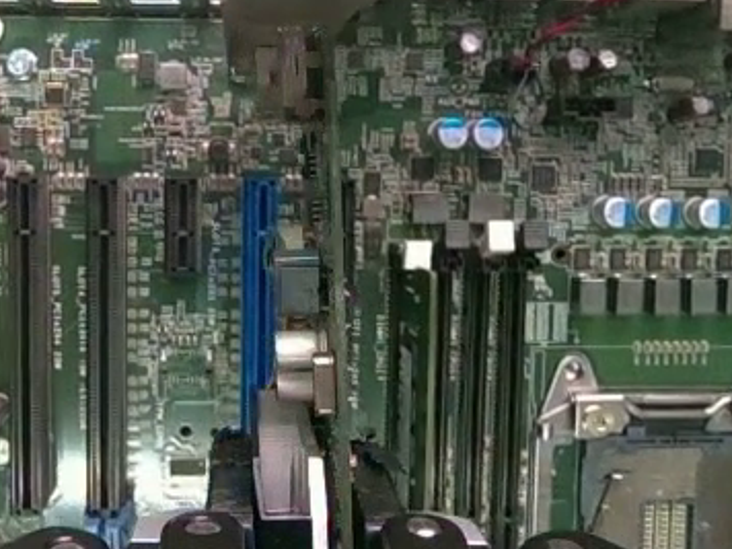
In this image, the depth of the empty processor socket at <673, 484> is roughly 24.3 cm.
The empty processor socket at <673, 484> lies at a distance from the surface at <72, 317> of about 17.3 cm.
Along the camera's viewing axis, the gpu at <297, 420> is 15.0 cm out.
